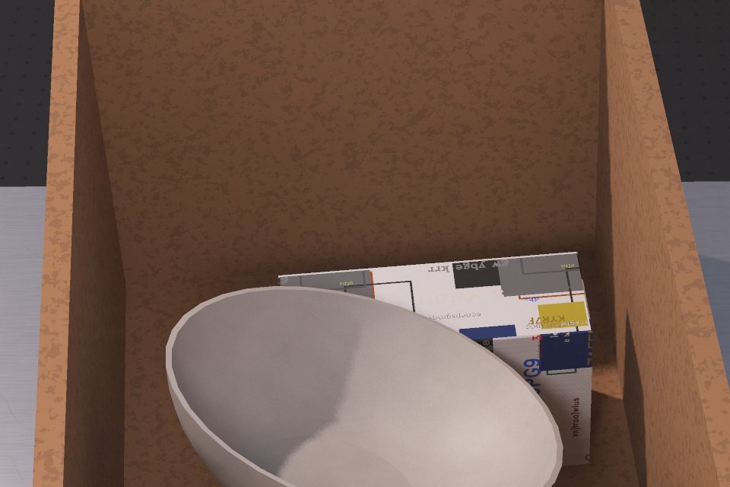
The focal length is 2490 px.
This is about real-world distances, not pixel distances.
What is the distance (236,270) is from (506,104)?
0.633 ft

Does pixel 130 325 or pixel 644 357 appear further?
pixel 130 325

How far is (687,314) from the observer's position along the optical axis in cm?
110.8

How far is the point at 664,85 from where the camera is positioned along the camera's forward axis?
249.6cm

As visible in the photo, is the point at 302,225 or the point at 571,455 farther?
the point at 302,225

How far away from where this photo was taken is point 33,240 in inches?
58.45

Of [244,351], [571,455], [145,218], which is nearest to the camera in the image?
[244,351]

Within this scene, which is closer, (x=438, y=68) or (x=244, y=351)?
(x=244, y=351)

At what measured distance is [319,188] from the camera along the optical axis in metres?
1.407

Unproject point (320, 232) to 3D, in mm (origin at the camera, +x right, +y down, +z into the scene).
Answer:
(-26, -6, 1430)

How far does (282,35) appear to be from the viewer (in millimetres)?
1330

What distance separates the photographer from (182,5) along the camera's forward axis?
4.304 ft

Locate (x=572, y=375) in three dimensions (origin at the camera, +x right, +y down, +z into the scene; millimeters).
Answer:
(107, 68, 1285)

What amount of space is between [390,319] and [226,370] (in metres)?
0.093

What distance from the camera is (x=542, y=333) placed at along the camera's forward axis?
126.3 cm

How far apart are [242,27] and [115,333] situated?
0.182m

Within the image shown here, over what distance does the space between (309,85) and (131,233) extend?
0.147 meters

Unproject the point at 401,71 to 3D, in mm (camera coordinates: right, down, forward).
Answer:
(20, -93, 1352)

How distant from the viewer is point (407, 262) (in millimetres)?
1451

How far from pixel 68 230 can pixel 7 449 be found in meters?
0.238

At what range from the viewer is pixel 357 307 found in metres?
1.260

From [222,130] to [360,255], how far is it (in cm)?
12.5

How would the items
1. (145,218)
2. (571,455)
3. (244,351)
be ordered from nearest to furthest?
(244,351) → (571,455) → (145,218)
